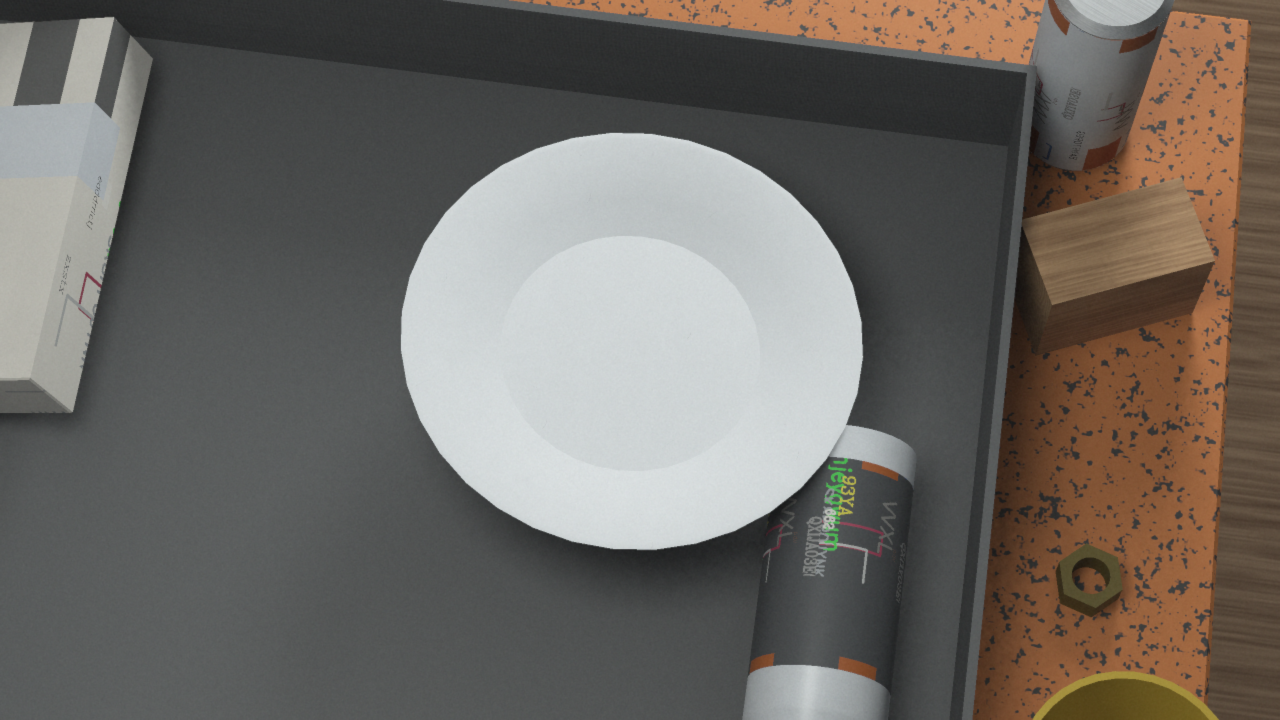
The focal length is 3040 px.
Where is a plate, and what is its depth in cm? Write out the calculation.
Pixel: (631, 341)
Opposite edges: (401, 335), (861, 346)
Size in the image = sqrt((861 - 401)^2 + (346 - 335)^2) = 460 px
True size ≈ 19.7 cm
Depth = focal length * true size / size in the image = 3040 * 19.7 / 460 = 130.2 cm
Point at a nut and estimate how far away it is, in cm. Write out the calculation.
Pixel: (1096, 563)
Opposite edges: (1057, 566), (1119, 594)
Size in the image = sqrt((1119 - 1057)^2 + (594 - 566)^2) = 68 px
True size ≈ 2.9 cm
Depth = focal length * true size / size in the image = 3040 * 2.9 / 68 = 129.6 cm
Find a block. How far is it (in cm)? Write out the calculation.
Pixel: (1110, 266)
Opposite edges: (1015, 291), (1206, 239)
Size in the image = sqrt((1206 - 1015)^2 + (291 - 239)^2) = 198 px
True size ≈ 8.8 cm
Depth = focal length * true size / size in the image = 3040 * 8.8 / 198 = 135.1 cm
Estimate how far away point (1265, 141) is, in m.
2.430
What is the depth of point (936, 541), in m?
1.336
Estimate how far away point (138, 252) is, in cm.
138.8
